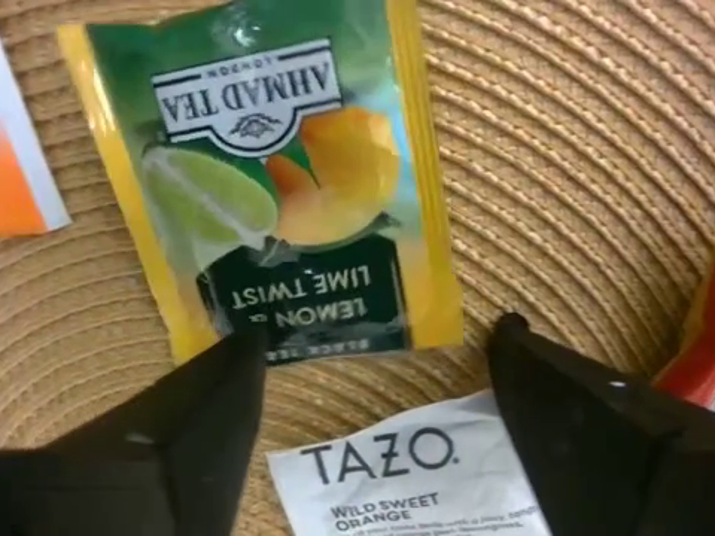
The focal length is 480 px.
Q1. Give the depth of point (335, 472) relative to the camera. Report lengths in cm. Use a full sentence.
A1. Measured from the camera, point (335, 472) is 10.5 cm away.

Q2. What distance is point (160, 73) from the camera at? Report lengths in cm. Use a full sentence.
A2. From where the picture was taken, point (160, 73) is about 8.8 cm away.

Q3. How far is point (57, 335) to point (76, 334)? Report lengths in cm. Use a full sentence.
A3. Point (76, 334) lies at a distance from point (57, 335) of about 0.4 cm.

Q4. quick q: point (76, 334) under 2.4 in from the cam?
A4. no

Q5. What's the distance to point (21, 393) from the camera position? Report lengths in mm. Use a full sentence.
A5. Point (21, 393) lies at roughly 108 mm from the camera.

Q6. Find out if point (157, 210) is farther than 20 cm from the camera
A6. no

